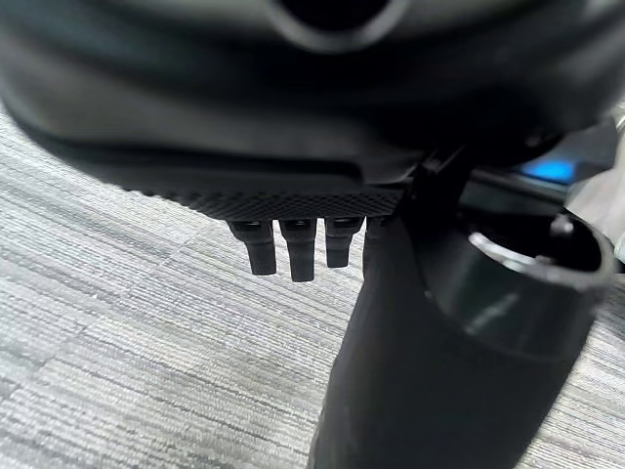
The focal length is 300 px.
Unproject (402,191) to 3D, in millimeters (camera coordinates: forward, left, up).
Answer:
(68, -17, 12)

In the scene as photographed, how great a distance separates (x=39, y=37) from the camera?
37 mm

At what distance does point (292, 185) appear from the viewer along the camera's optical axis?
0.206 ft

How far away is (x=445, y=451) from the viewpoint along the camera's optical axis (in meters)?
0.06

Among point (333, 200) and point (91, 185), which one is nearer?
point (333, 200)

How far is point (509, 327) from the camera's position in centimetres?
4.9

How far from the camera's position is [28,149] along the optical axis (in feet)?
0.89

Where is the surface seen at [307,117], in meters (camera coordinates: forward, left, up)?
(0.049, 0.003, 0.021)

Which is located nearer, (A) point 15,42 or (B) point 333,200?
(A) point 15,42

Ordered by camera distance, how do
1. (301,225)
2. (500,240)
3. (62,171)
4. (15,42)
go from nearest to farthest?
(15,42) < (500,240) < (301,225) < (62,171)

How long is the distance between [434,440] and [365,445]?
18mm

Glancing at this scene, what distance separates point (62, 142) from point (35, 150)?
0.33 m

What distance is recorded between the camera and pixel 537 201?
57 millimetres

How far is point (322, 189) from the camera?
0.211ft

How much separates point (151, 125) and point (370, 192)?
0.144ft

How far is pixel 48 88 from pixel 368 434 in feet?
0.29

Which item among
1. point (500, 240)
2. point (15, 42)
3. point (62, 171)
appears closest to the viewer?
point (15, 42)

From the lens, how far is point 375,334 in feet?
0.22

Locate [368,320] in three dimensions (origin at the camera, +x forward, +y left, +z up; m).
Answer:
(0.069, -0.010, -0.018)

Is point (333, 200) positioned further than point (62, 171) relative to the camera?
No

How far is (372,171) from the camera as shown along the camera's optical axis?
0.196 ft
